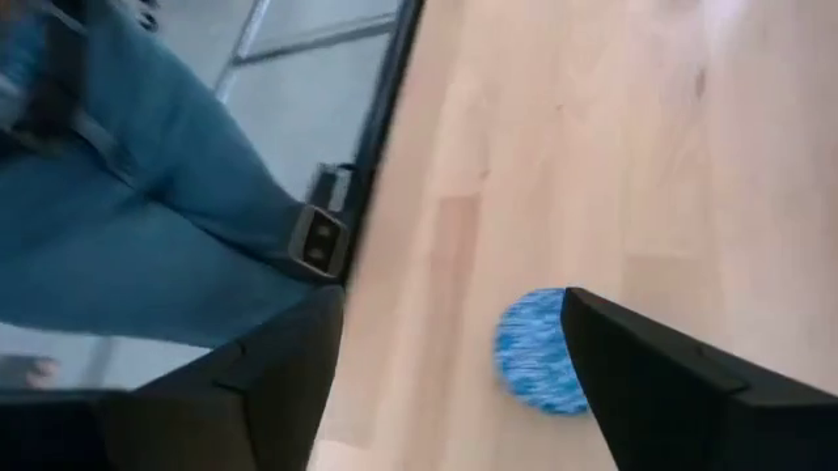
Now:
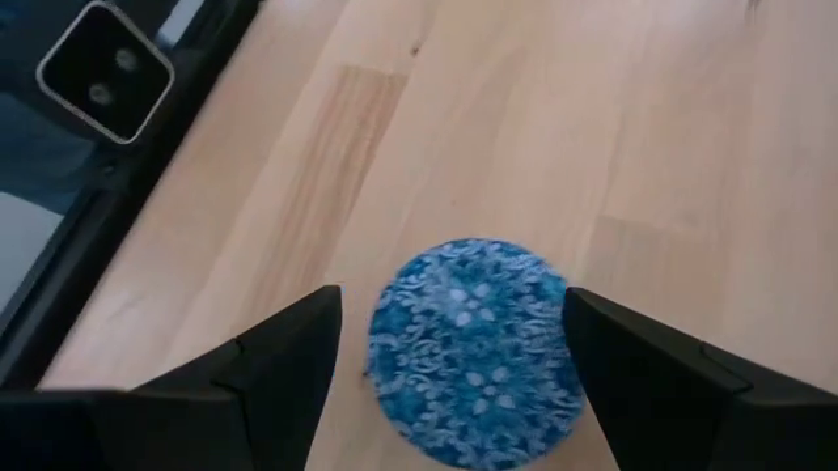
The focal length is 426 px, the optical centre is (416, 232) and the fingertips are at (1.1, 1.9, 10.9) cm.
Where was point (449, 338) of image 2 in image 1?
[537, 347]
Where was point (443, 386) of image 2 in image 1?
[540, 373]
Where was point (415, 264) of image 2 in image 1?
[511, 310]
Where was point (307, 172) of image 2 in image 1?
[435, 270]
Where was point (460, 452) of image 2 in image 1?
[558, 404]
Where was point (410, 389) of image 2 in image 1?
[523, 377]
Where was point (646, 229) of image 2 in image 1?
[655, 258]
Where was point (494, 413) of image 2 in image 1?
[570, 382]
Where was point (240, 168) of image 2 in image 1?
[394, 277]
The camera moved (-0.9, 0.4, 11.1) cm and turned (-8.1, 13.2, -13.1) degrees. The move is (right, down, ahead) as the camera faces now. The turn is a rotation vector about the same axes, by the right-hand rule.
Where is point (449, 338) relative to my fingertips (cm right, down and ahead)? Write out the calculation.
Match in image 1: (537, 347)
Lens distortion: small
Corrected for the turn = (537, 347) rotated by (8.1, -13.2, 13.1) degrees = (414, 294)
Disparity in y = 294 - 338 = -44 px
Pixels from centre = 294 - 232 = 62 px
Depth = (focal length * move down - pixels from centre * move ahead) / disparity = (426 * 0.4 - 62 * 11.1) / (-44) = (170.4 - 688.2) / (-44) = -517.8 / (-44) = 11.8 cm
Right of the camera = (x - centre x) * depth / focal length = (449 - 416) * 11.8 / 426 = 0.9 cm
Down from the camera = (y - centre y) * depth / focal length = (338 - 232) * 11.8 / 426 = 2.9 cm
Offset = (right, down, depth) - fingertips = (0.9, 2.9, 11.8) - (1.1, 1.9, 10.9) = (-0.2, 1.0, 0.9) cm
Would closing now pinch that exact spot? maybe
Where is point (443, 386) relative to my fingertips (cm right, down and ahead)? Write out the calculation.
Match in image 1: (540, 373)
Lens distortion: small
Corrected for the turn = (540, 373) rotated by (8.1, -13.2, 13.1) degrees = (411, 318)
Disparity in y = 318 - 386 = -68 px
Pixels from centre = 318 - 232 = 86 px
Depth = (focal length * move down - pixels from centre * move ahead) / disparity = (426 * 0.4 - 86 * 11.1) / (-68) = (170.4 - 954.6) / (-68) = -784.2 / (-68) = 11.5 cm
Right of the camera = (x - centre x) * depth / focal length = (443 - 416) * 11.5 / 426 = 0.7 cm
Down from the camera = (y - centre y) * depth / focal length = (386 - 232) * 11.5 / 426 = 4.2 cm
Offset = (right, down, depth) - fingertips = (0.7, 4.2, 11.5) - (1.1, 1.9, 10.9) = (-0.4, 2.3, 0.6) cm
Would closing now pinch that exact spot? no
